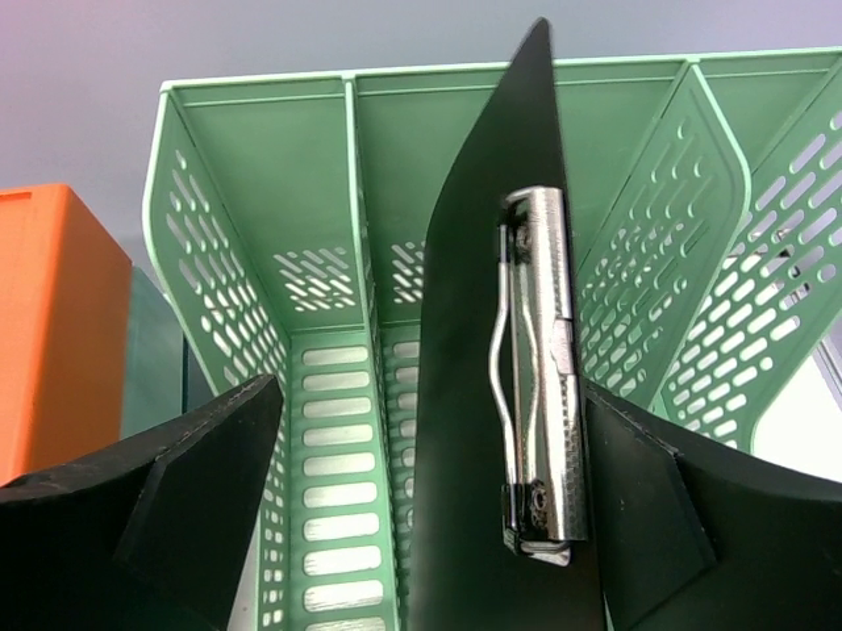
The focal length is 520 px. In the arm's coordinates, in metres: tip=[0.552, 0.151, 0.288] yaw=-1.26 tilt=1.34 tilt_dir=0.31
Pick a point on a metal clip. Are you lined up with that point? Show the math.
Metal clip: at (545, 515)
Spot straight below the gripper: (414, 513)
Offset right in the image: about 0.029 m
Offset up in the image: about -0.038 m
Image right, in the arm's axes = (cos(yaw), sin(yaw)) = (cos(-1.26), sin(-1.26)) = (0.306, -0.952)
Image up, in the arm's axes = (-sin(yaw), cos(yaw)) = (0.952, 0.306)
Move = offset right * image right + offset up * image up = 0.029 * (0.306, -0.952) + (-0.038) * (0.952, 0.306) = (-0.027, -0.039) m
Goal = tip + move = (0.552, 0.151) + (-0.027, -0.039) = (0.525, 0.112) m
Distance to move = sqrt((-0.027)^2 + (-0.039)^2) = 0.047 m
Lined up (within 0.02 m)? 0.047 >= 0.02, so no
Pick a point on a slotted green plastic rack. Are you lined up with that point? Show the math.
Slotted green plastic rack: at (294, 184)
Spot straight below the gripper: (414, 513)
Offset right in the image: about -0.068 m
Offset up in the image: about 0.145 m
Image right, in the arm's axes = (cos(yaw), sin(yaw)) = (cos(-1.26), sin(-1.26)) = (0.306, -0.952)
Image up, in the arm's axes = (-sin(yaw), cos(yaw)) = (0.952, 0.306)
Move = offset right * image right + offset up * image up = -0.068 * (0.306, -0.952) + 0.145 * (0.952, 0.306) = (0.117, 0.109) m
Goal = tip + move = (0.552, 0.151) + (0.117, 0.109) = (0.669, 0.260) m
Distance to move = sqrt(0.117^2 + 0.109^2) = 0.160 m
Lined up (within 0.02 m)? 0.160 >= 0.02, so no
